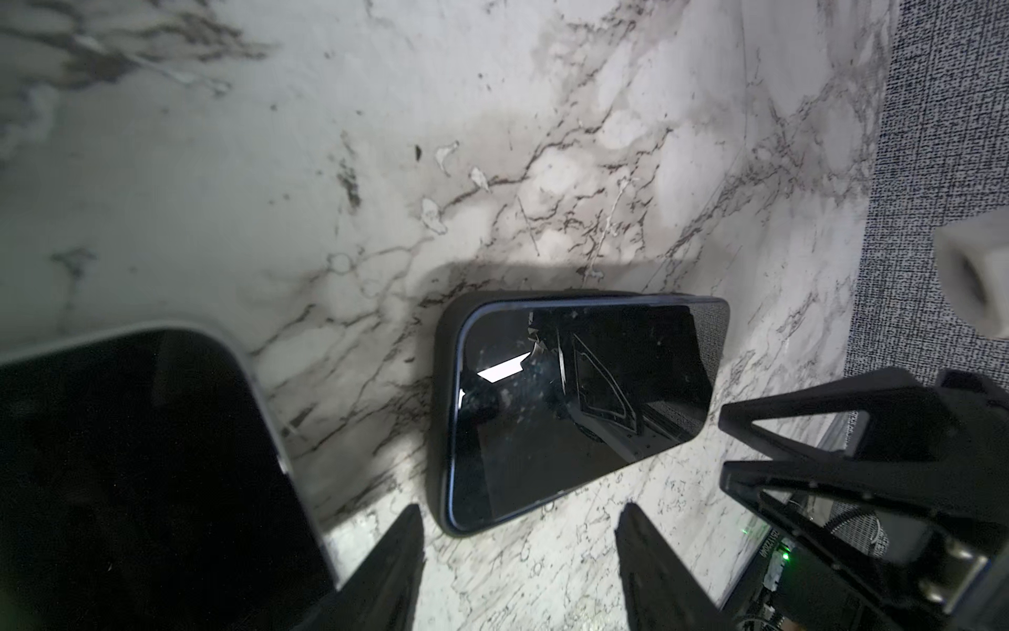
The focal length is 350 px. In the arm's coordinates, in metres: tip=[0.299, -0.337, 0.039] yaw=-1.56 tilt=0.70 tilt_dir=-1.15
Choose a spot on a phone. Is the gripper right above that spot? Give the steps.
Phone: pixel (573, 379)
Going straight down, the gripper lands at: (477, 490)
Error right in the image ≈ 0.037 m
Error up in the image ≈ 0.027 m
Image right, in the arm's axes = (cos(yaw), sin(yaw)) = (cos(-1.56), sin(-1.56)) = (0.011, -1.000)
Image up, in the arm's axes = (-sin(yaw), cos(yaw)) = (1.000, 0.011)
Move = error right × image right + error up × image up = 0.037 × (0.011, -1.000) + 0.027 × (1.000, 0.011) = (0.027, -0.037) m
Target = tip + move = (0.299, -0.337) + (0.027, -0.037) = (0.326, -0.374) m
Length of the move = √(0.027² + (-0.037)²) = 0.046 m
Lined up (within 0.02 m)? 0.046 ≥ 0.02, so no
